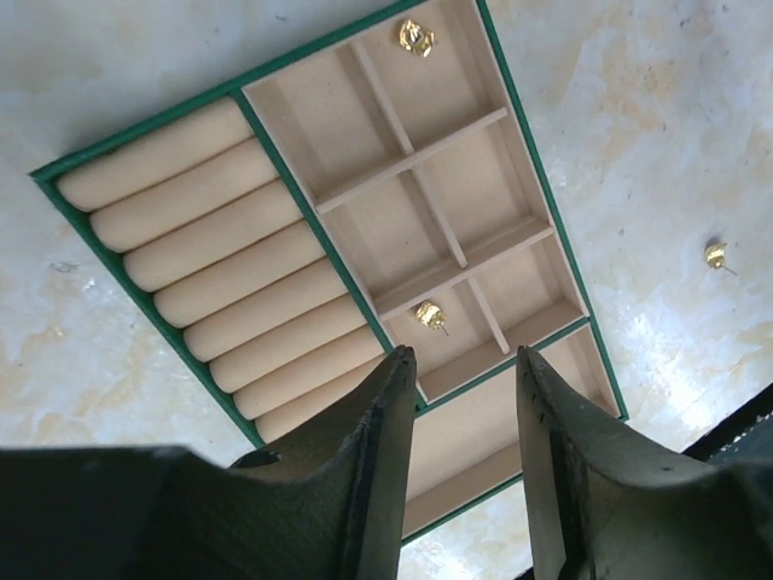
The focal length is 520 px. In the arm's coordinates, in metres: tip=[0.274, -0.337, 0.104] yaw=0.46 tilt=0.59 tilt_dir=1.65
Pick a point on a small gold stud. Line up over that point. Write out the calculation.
Small gold stud: pixel (430, 314)
Going straight down, the gripper lands at: (422, 281)
Offset right in the image ≈ 0.005 m
Offset up in the image ≈ -0.019 m
Image right, in the arm's axes = (cos(yaw), sin(yaw)) = (cos(0.46), sin(0.46)) = (0.896, 0.444)
Image up, in the arm's axes = (-sin(yaw), cos(yaw)) = (-0.444, 0.896)
Move = offset right * image right + offset up * image up = 0.005 * (0.896, 0.444) + (-0.019) * (-0.444, 0.896) = (0.013, -0.015) m
Target = tip + move = (0.274, -0.337) + (0.013, -0.015) = (0.287, -0.352) m
Distance to move = sqrt(0.013^2 + (-0.015)^2) = 0.01985 m
Lined up before the move (within 0.02 m)? 0.01985 < 0.02, so yes
